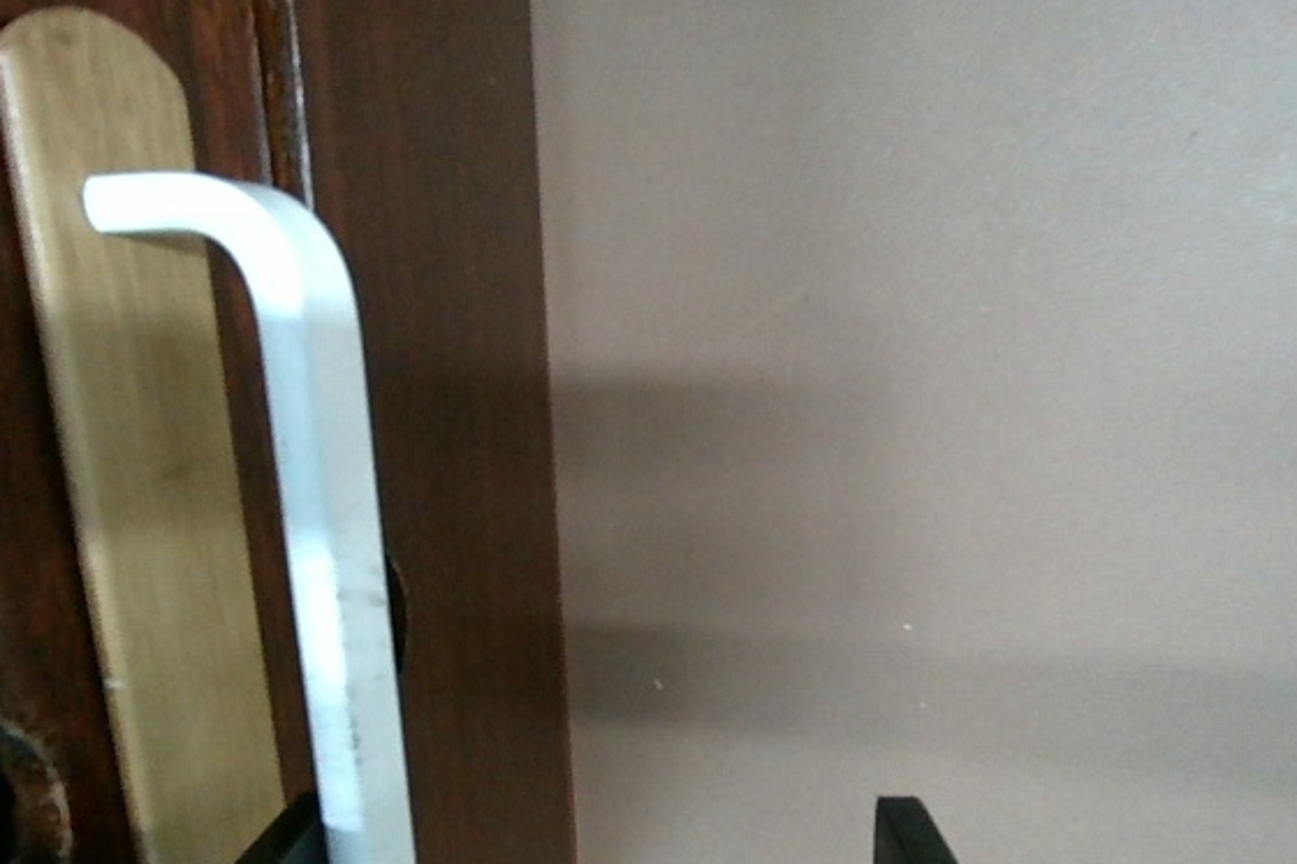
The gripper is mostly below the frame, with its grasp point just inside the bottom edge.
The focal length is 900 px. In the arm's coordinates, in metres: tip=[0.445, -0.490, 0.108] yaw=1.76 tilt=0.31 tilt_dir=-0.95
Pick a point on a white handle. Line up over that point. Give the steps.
White handle: at (348, 684)
Going straight down, the gripper lands at: (743, 629)
Error right in the image: about -0.024 m
Error up in the image: about 0.045 m (measured in the arm's xy plane; from this camera angle, the point appears below the landing spot)
Image right, in the arm's axes = (cos(yaw), sin(yaw)) = (cos(1.76), sin(1.76)) = (-0.188, 0.982)
Image up, in the arm's axes = (-sin(yaw), cos(yaw)) = (-0.982, -0.188)
Move = error right * image right + error up * image up = -0.024 * (-0.188, 0.982) + 0.045 * (-0.982, -0.188) = (-0.040, -0.032) m
New position = tip + move = (0.445, -0.490) + (-0.040, -0.032) = (0.405, -0.522) m
Length of the move = sqrt((-0.040)^2 + (-0.032)^2) = 0.051 m
Lined up before the move (within 0.02 m)? 0.051 >= 0.02, so no
